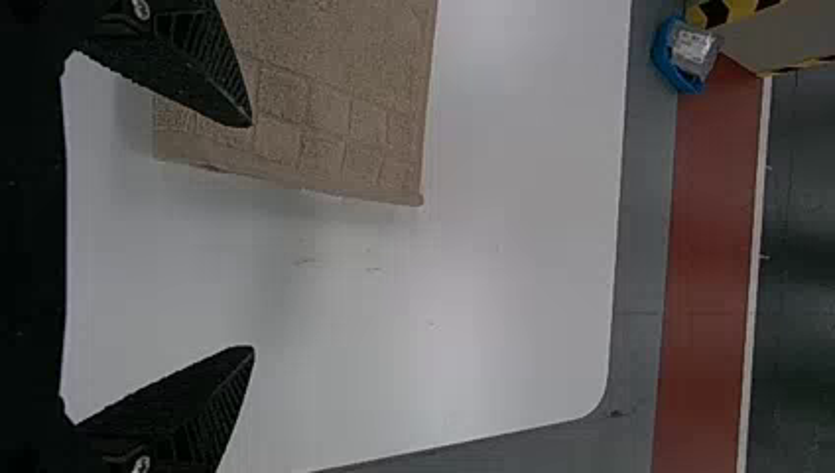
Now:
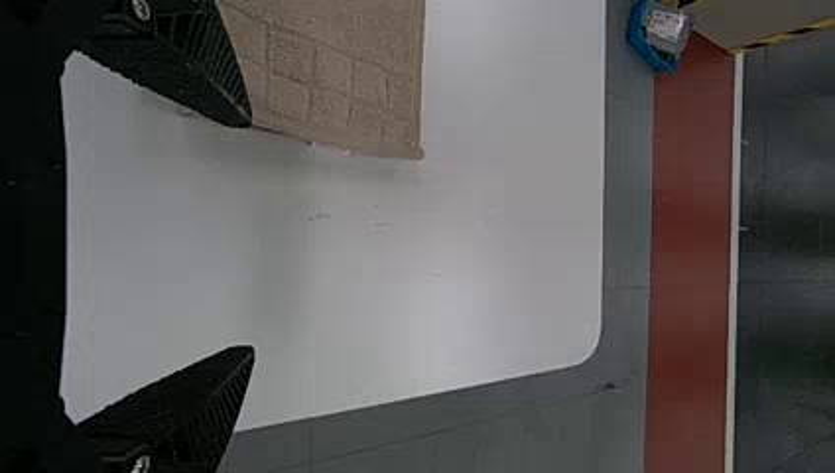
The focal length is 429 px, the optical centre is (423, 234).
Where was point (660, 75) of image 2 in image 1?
[684, 97]
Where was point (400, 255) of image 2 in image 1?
[393, 305]
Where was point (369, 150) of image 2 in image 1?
[363, 196]
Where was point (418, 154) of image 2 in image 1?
[417, 200]
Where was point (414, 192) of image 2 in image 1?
[412, 238]
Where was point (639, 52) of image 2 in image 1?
[663, 73]
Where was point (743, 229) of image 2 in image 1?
[764, 258]
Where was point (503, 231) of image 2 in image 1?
[506, 279]
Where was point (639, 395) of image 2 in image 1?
[647, 424]
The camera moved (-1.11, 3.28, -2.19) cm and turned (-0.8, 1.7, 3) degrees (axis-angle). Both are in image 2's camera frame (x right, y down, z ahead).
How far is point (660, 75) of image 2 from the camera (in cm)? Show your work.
Same point in image 1: (684, 97)
Lens distortion: small
With the camera's turn undone = (684, 97) rotated by (0.8, -1.7, -3) degrees = (661, 80)
Parallax in y = 80 - 75 = 5 px, too small to triangulate
Depth ≈ 206.4 cm
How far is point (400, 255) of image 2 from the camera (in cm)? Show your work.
Same point in image 1: (393, 305)
Lens distortion: small
With the camera's turn undone = (393, 305) rotated by (0.8, -1.7, -3) degrees = (384, 301)
Parallax in y = 301 - 255 = 46 px
Pixels from centre = 301 - 234 = 67 px
Depth = (focal length · move down - pixels from centre · move ahead) / parallax = (429 · 3.28 - 67 · (-2.19)) / 46 = (1407.12 - (-146.73)) / 46 = 1553.85 / 46 = 33.8 cm
